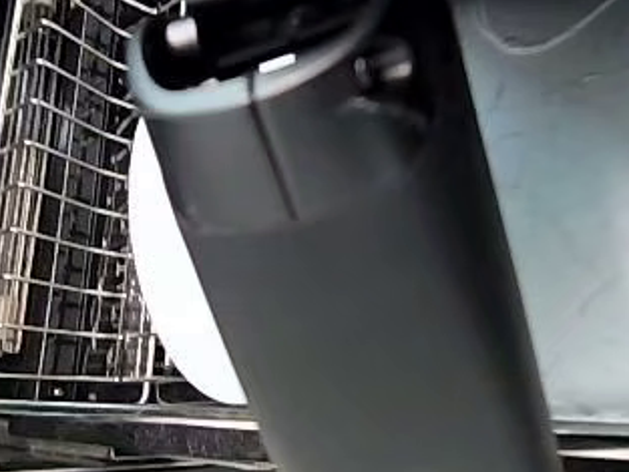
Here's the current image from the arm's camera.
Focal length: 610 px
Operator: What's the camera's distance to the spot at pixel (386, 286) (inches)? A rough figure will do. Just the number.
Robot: 2
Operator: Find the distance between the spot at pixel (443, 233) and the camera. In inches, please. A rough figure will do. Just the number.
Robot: 2
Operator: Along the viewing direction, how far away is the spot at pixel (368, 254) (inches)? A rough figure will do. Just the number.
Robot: 2
